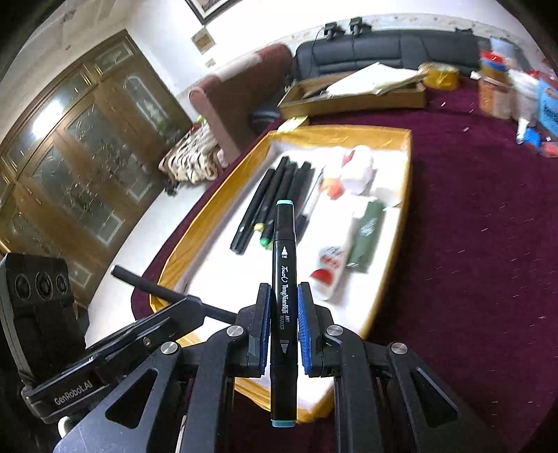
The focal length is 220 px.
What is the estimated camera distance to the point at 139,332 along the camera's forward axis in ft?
0.294

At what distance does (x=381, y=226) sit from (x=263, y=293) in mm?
146

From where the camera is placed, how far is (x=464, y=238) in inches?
5.91

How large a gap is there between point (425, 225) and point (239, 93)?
4.596ft

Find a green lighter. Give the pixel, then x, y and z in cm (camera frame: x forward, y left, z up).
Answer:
(366, 237), at (18.5, -7.9, -0.2)

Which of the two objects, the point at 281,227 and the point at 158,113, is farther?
the point at 158,113

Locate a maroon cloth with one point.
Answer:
[471, 279]

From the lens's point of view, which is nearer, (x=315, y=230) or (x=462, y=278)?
(x=462, y=278)

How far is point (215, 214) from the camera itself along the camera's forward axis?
285 mm

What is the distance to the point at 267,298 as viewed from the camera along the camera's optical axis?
0.102m

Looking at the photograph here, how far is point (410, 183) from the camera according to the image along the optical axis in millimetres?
197

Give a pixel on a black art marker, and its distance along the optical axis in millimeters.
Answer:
(284,279), 117 millimeters

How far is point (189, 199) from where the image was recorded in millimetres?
2076

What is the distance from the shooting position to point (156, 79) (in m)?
2.069

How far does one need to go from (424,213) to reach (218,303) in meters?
0.239

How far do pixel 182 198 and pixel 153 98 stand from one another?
1.673m

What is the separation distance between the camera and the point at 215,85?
1.006 m

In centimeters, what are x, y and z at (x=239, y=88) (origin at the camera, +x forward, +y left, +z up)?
(113.9, 26.5, 96.0)

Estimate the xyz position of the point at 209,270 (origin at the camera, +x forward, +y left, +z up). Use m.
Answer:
(0.252, 0.087, -0.043)

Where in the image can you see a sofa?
(384, 52)

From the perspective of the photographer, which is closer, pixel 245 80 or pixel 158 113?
pixel 245 80
